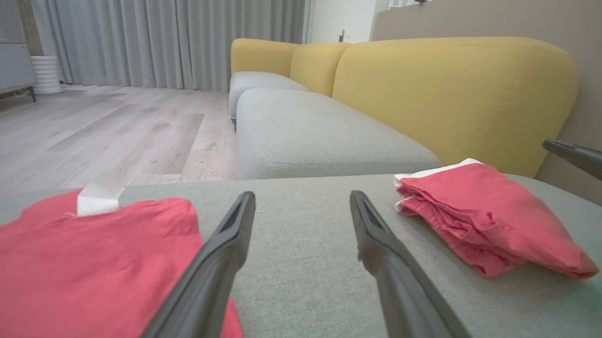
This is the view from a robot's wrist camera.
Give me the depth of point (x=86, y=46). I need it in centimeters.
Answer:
275.6 cm
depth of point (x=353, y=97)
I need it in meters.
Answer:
1.306 m
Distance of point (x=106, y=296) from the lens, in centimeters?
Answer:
13.0 cm
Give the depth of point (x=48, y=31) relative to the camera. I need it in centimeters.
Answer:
256.1 cm
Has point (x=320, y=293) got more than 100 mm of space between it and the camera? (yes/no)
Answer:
Yes
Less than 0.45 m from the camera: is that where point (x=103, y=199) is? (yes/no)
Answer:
Yes
